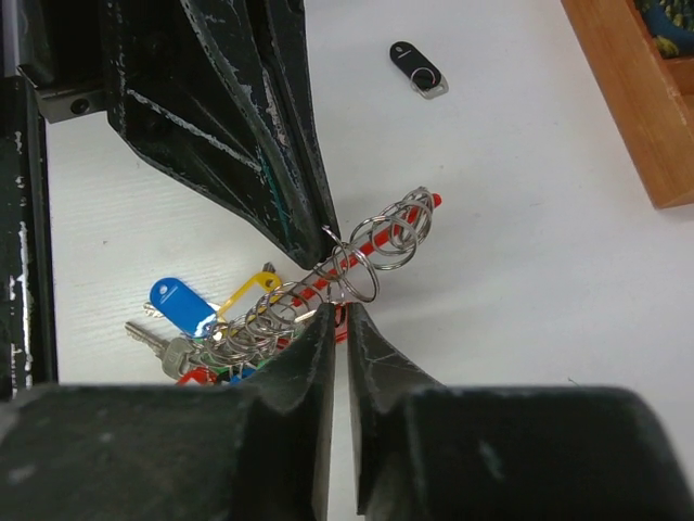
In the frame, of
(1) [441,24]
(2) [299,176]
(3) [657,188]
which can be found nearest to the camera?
(2) [299,176]

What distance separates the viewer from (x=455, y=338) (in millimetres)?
267

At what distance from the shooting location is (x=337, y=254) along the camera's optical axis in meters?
0.145

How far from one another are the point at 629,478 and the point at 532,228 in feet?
0.939

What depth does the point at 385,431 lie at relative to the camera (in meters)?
0.045

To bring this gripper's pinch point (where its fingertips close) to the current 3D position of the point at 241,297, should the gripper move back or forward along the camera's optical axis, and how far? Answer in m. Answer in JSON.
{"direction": "forward", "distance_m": 0.116}

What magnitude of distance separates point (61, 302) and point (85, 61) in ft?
0.600

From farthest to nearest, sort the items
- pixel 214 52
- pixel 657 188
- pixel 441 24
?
pixel 441 24 > pixel 657 188 > pixel 214 52

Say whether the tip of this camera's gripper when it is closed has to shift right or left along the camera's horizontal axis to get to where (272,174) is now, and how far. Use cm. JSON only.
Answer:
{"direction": "left", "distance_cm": 2.1}

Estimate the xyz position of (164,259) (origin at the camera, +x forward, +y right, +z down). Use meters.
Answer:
(0.271, -0.117, -0.001)

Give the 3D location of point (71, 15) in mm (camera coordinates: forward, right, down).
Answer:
(119, -78, -70)

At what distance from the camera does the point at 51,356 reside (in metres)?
0.250

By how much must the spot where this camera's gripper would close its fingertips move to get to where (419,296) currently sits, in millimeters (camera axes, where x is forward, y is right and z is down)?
(124, 48, 6)

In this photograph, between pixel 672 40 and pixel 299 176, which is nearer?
pixel 299 176

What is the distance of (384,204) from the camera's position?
0.290 metres

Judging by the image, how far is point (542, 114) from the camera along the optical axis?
31.9 cm

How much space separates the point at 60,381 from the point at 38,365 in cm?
1.6

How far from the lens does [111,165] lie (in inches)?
11.30

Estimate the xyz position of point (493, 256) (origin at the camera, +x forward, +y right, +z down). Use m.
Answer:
(0.284, 0.099, -0.004)

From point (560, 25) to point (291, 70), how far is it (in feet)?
1.070

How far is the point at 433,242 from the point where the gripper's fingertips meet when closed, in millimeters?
150

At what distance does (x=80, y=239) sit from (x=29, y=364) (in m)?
0.080

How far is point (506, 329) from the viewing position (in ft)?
0.887

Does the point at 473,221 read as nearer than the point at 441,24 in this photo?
Yes

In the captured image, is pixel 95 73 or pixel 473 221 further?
pixel 473 221

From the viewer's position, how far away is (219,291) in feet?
0.876

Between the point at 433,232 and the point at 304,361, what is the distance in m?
0.211
